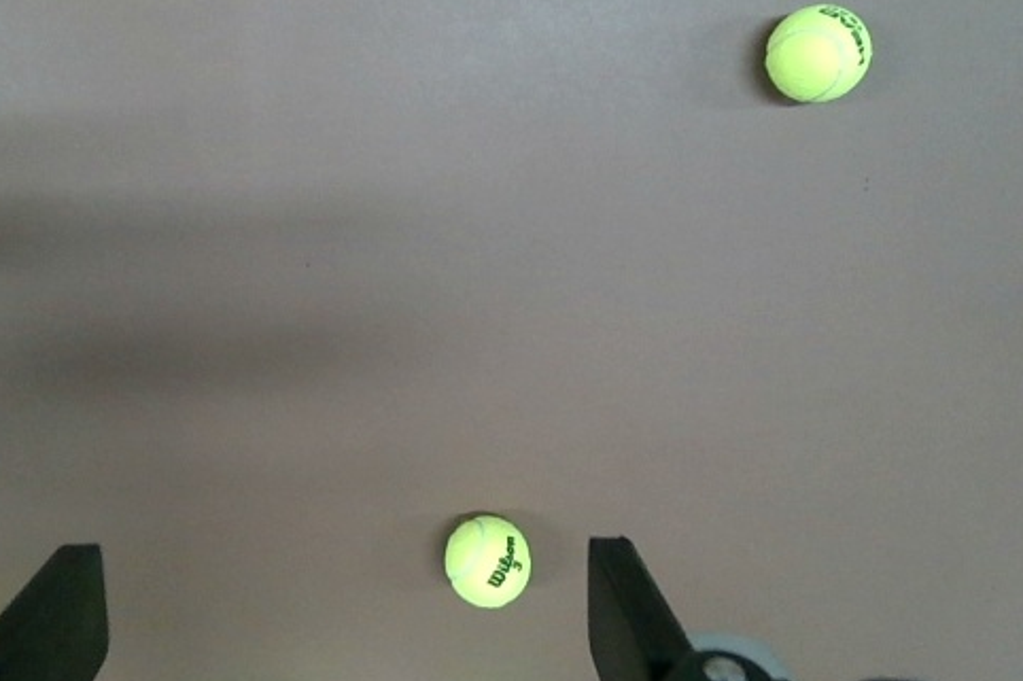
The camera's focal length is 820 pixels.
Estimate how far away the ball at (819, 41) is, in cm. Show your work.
Actual size ≈ 6.4 cm
Edge pixels: (819, 5), (819, 100)
Apparent size = 100 − 5 = 95 px
Distance from the camera = focal length × actual size / apparent size = 820 × 6.4 / 95 = 55.2 cm
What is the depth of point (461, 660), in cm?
71.2
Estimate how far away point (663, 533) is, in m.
0.682
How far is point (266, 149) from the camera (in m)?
0.627
